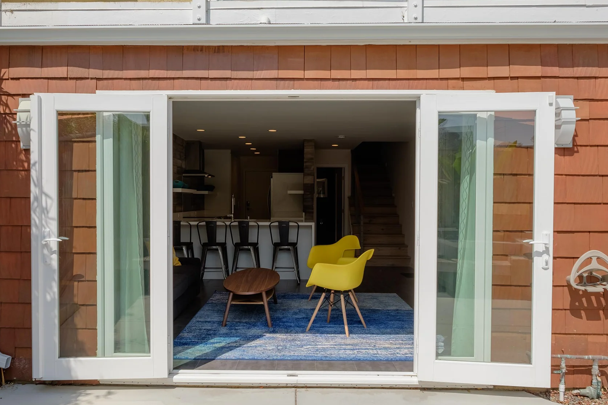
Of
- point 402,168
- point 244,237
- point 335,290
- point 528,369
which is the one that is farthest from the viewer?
point 402,168

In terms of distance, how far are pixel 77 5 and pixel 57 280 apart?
1.75 meters

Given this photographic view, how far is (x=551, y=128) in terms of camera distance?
115 inches

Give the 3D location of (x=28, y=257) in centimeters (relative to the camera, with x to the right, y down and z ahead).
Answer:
(-179, 36, 305)

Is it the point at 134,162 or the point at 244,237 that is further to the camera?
the point at 244,237

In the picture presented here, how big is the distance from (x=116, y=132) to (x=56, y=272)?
0.96 m

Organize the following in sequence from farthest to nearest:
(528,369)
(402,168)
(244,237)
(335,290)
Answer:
(402,168) > (244,237) > (335,290) > (528,369)

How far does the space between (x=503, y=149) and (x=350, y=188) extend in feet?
24.8

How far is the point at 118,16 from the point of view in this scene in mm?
3029

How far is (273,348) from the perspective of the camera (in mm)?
3711

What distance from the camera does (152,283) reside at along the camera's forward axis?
2.98m

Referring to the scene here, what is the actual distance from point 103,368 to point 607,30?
12.3ft

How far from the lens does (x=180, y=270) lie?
17.1 ft

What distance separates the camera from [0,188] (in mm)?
3046

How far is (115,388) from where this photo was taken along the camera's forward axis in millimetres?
3052

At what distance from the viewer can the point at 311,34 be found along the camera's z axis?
9.98 ft

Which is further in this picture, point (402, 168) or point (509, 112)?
point (402, 168)

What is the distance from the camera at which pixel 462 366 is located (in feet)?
9.70

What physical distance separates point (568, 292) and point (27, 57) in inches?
149

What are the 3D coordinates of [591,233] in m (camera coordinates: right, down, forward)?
(1.80, 0.20, 3.04)

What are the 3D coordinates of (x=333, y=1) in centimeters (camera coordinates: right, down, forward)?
(18, -127, 304)

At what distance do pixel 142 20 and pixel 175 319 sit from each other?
2751 millimetres

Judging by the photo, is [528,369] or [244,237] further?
[244,237]
